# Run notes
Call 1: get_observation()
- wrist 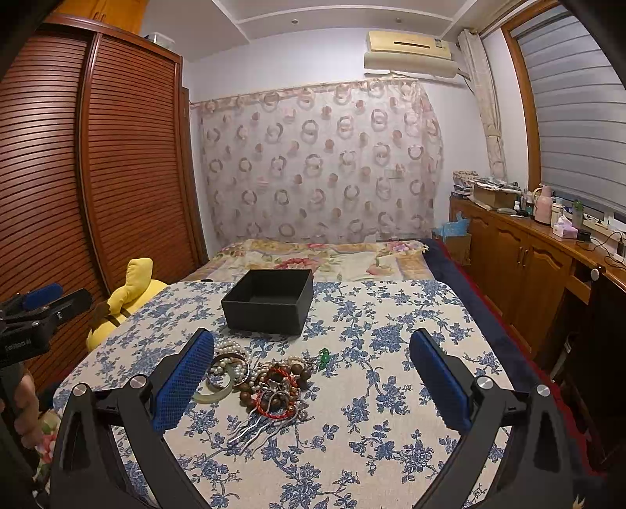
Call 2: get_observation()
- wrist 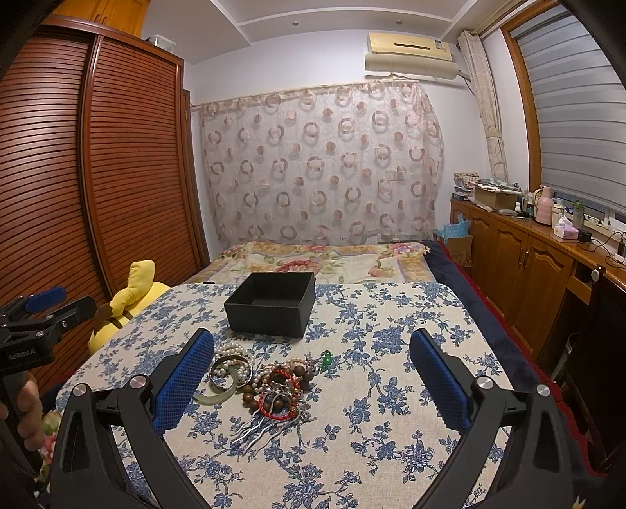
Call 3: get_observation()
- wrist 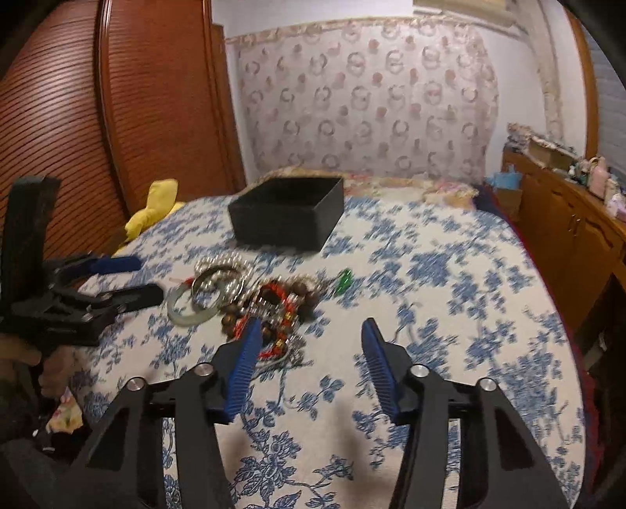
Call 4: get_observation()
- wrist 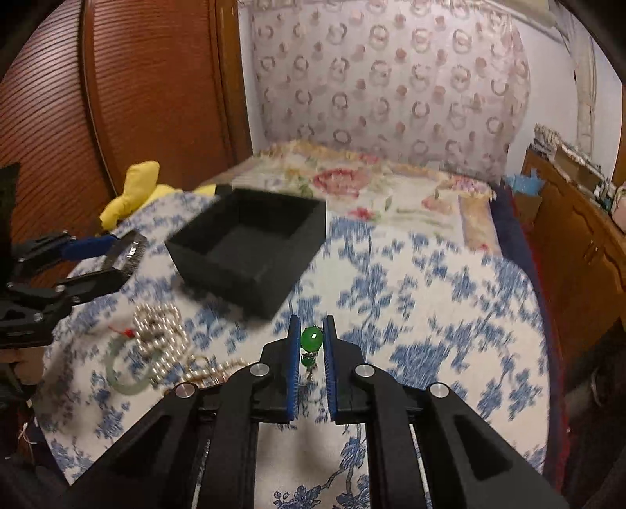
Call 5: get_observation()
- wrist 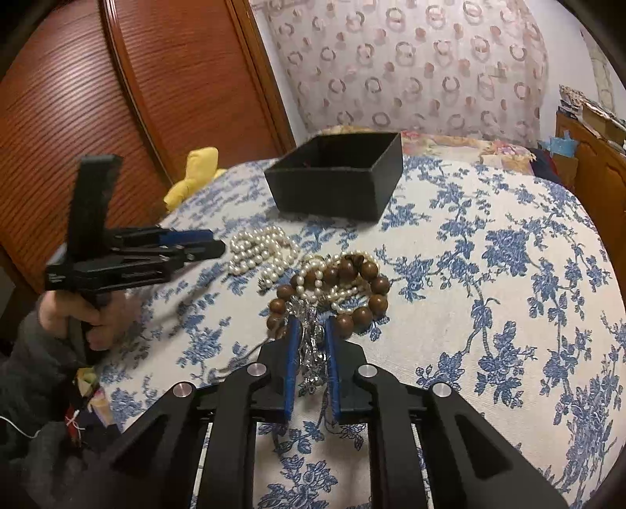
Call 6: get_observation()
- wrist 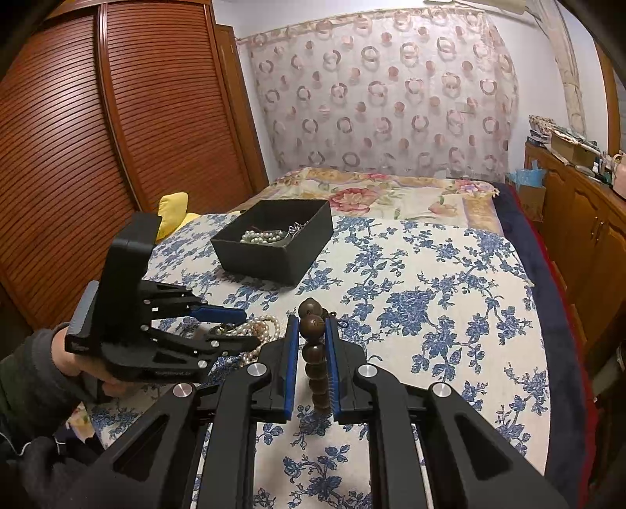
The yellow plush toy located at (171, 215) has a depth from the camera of 0.7 m.
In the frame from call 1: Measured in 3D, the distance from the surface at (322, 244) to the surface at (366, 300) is 1.2 m.
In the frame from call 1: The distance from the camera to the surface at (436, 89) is 1.6 m.
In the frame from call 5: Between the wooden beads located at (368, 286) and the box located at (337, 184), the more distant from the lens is the box.
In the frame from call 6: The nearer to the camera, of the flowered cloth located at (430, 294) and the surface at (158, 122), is the flowered cloth located at (430, 294).
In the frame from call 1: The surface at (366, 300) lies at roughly 0.4 m from the camera.
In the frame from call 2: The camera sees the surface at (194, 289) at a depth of 0.6 m.
